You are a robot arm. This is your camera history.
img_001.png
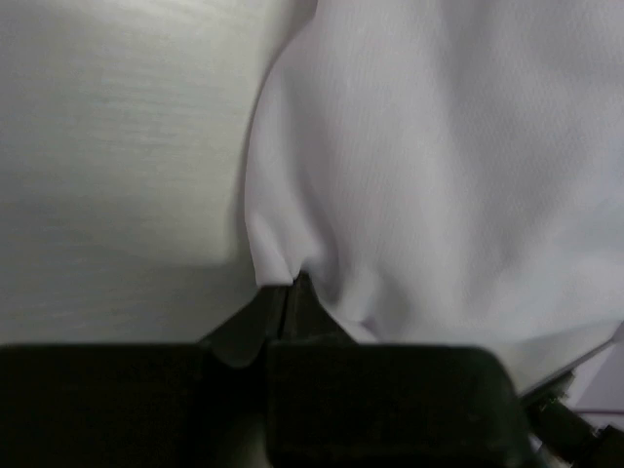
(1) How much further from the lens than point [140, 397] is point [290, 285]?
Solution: 9.5 centimetres.
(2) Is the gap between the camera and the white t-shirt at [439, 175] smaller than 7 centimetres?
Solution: No.
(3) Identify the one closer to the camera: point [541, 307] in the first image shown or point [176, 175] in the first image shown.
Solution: Point [176, 175] in the first image shown.
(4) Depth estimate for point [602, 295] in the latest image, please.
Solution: 14.0 centimetres.
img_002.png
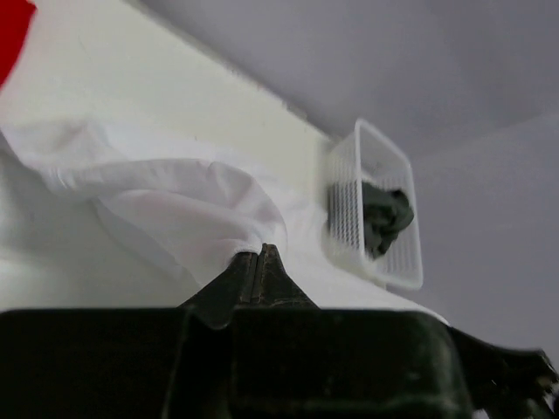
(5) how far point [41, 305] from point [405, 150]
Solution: 88.1 centimetres.
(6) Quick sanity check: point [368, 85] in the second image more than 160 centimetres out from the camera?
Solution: No.
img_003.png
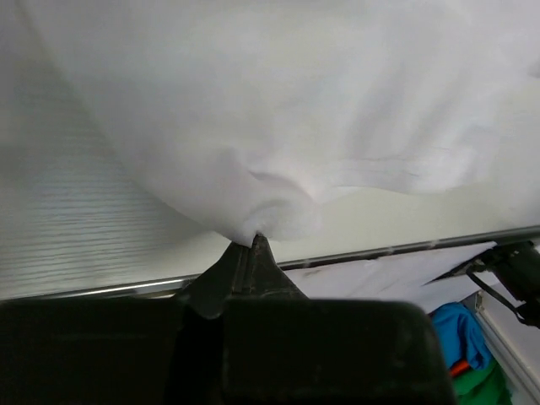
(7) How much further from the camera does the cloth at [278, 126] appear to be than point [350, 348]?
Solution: 9.6 centimetres.
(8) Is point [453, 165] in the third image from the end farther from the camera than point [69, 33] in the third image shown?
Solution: Yes.
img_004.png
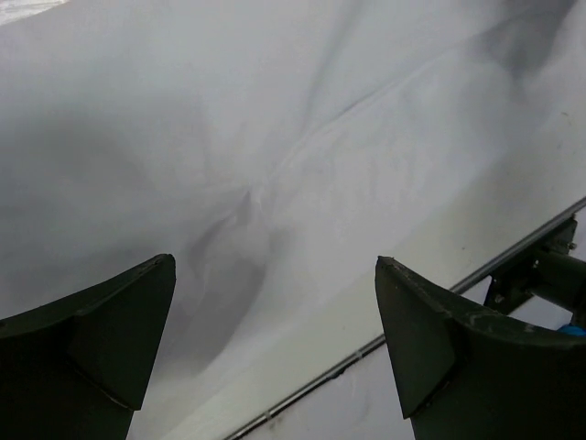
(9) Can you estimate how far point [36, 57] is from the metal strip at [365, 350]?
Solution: 31.0 centimetres.
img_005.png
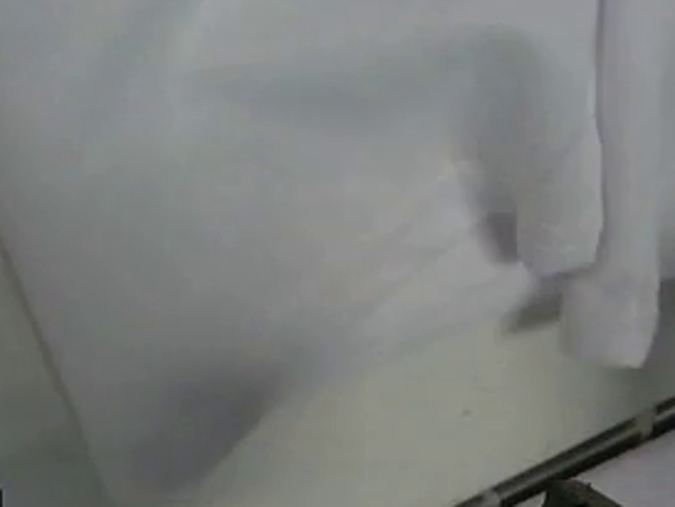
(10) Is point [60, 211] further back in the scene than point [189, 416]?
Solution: No.
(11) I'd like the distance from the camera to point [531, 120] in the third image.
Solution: 20.0 centimetres.
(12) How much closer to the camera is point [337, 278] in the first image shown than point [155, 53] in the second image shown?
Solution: 39.4 centimetres.
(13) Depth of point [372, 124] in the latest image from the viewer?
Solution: 19.7 centimetres.
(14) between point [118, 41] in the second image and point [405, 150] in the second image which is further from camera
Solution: Point [405, 150] in the second image.
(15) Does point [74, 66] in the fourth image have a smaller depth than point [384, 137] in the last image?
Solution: Yes.
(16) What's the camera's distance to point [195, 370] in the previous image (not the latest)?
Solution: 22.5 centimetres.
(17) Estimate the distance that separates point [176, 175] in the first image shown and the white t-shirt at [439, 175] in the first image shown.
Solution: 8.0 centimetres.
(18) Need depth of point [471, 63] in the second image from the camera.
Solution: 64.3 centimetres.
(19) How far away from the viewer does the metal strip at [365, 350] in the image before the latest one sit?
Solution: 32.6 centimetres.
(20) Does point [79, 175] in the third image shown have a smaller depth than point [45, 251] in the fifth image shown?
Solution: Yes.
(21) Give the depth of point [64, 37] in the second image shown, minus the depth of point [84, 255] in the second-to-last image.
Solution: 27.3 centimetres.
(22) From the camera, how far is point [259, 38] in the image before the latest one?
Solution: 17.5 centimetres.
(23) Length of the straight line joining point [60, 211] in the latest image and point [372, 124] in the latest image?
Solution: 6.5 centimetres.
